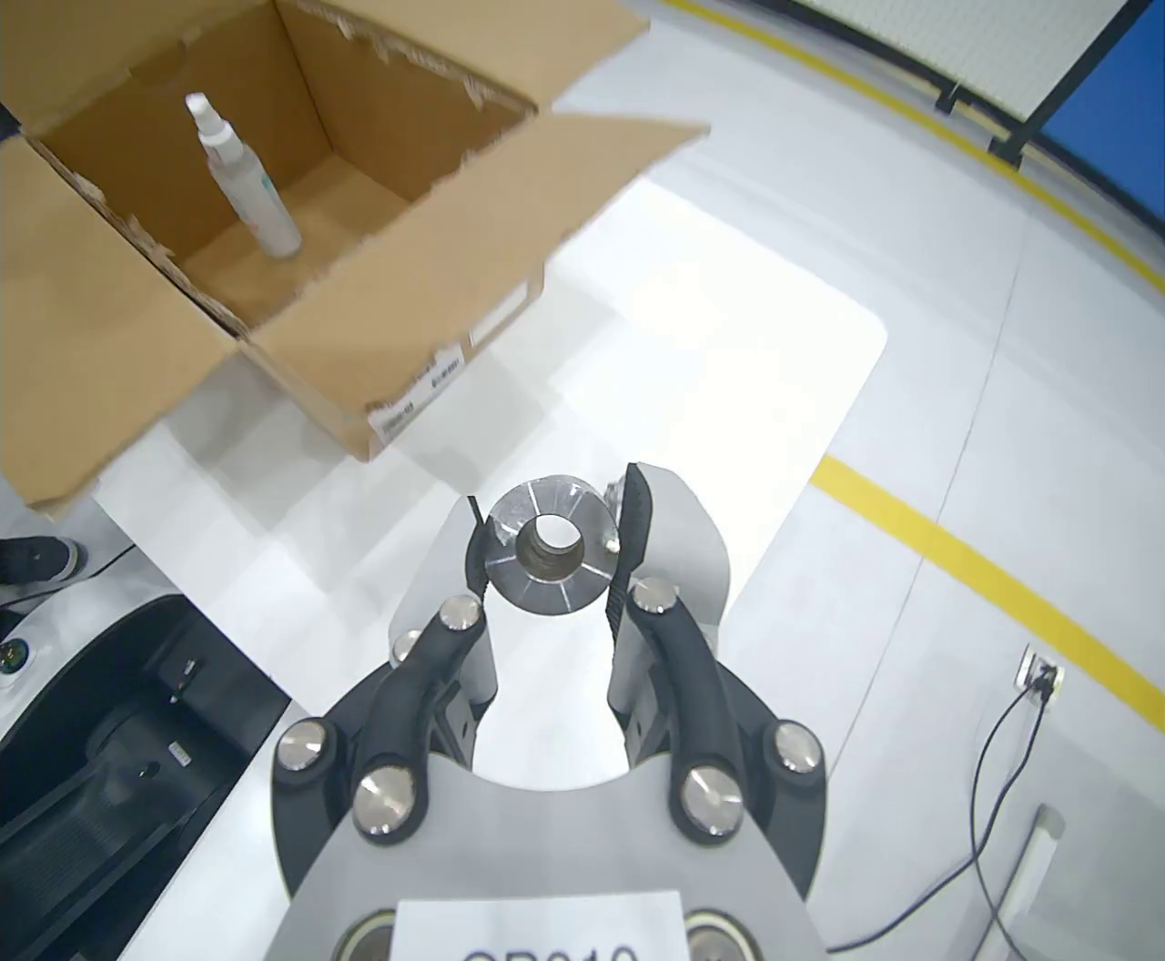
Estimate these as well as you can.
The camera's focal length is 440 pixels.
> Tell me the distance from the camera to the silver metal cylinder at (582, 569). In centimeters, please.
11.1
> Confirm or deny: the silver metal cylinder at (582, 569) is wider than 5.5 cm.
No.
